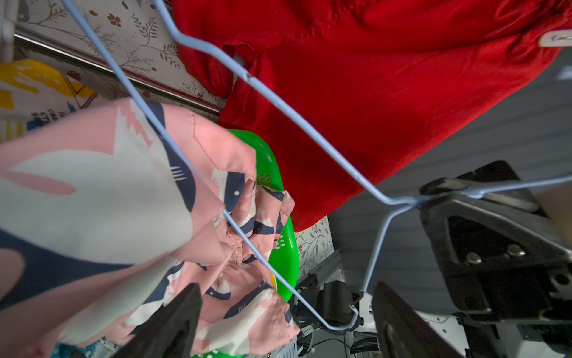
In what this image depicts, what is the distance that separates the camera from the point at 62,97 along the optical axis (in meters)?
0.129

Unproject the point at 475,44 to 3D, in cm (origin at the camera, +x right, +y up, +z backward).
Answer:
(21.5, 14.3, -22.7)

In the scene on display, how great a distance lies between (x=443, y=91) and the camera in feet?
0.839

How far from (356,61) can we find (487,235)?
0.236 m

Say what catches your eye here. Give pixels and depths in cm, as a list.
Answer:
- pink shorts [124, 192]: 9.7 cm

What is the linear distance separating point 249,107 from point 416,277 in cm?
67.8

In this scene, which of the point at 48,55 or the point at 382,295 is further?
the point at 48,55

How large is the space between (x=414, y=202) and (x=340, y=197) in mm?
254

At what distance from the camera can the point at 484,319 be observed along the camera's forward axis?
0.441ft

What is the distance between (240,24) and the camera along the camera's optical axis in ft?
0.972

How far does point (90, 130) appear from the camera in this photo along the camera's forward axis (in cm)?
9.5

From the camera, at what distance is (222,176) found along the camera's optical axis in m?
0.154

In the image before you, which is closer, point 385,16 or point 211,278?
point 211,278

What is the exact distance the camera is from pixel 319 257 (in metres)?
0.616

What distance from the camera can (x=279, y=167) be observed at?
1.357ft

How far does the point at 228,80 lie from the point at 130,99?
0.282 m

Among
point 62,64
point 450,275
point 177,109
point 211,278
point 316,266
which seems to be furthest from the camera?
point 316,266

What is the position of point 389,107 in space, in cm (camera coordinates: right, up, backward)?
(15.0, 9.6, -29.0)
